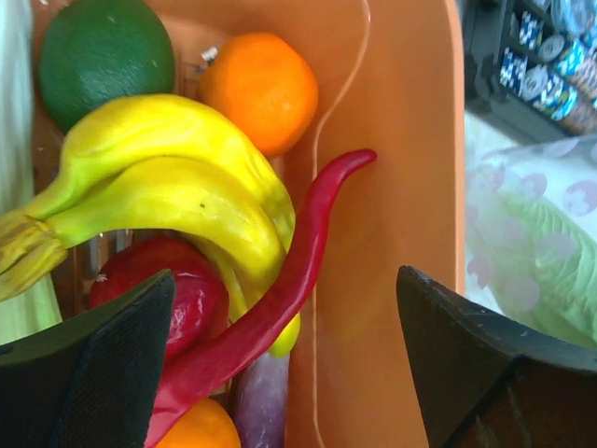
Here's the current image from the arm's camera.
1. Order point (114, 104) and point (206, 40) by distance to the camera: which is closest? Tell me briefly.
Should be point (114, 104).
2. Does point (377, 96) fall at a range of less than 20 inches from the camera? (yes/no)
yes
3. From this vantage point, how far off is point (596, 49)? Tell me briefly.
About 19.1 inches.
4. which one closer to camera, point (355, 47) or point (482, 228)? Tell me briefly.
Point (355, 47), it seems.
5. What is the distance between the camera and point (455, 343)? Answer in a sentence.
That's 3.8 inches.
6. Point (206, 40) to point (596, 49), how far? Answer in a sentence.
That's roughly 18.8 inches.
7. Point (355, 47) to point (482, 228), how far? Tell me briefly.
Best guess: 8.0 inches.
